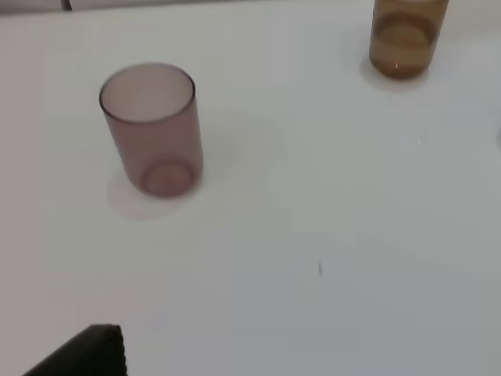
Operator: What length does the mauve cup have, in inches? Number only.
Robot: 4
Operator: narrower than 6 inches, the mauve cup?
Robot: Yes.
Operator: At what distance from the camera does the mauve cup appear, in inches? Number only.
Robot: 16
